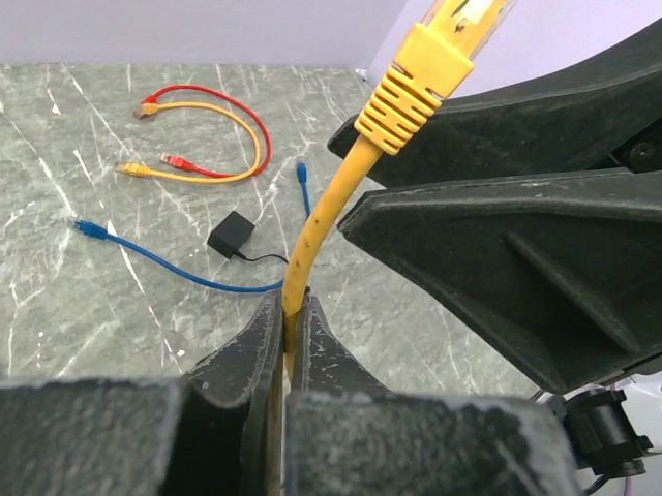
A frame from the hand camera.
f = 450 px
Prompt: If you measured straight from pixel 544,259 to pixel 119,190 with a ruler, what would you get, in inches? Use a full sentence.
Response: The Euclidean distance from pixel 544,259 to pixel 119,190 measures 20.7 inches.

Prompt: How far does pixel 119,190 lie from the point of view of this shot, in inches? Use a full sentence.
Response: Relative to the camera, pixel 119,190 sits at a depth of 20.8 inches.

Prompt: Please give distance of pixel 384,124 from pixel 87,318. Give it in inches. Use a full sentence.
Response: From pixel 384,124 to pixel 87,318 it is 16.9 inches.

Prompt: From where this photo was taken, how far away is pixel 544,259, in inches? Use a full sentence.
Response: Pixel 544,259 has a depth from the camera of 4.2 inches.

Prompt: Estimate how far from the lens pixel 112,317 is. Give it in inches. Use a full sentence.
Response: The depth of pixel 112,317 is 17.3 inches.

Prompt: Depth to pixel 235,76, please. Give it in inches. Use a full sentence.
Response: Pixel 235,76 appears at a camera distance of 29.8 inches.

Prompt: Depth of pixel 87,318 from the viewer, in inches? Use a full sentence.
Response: The distance from the camera to pixel 87,318 is 16.8 inches.

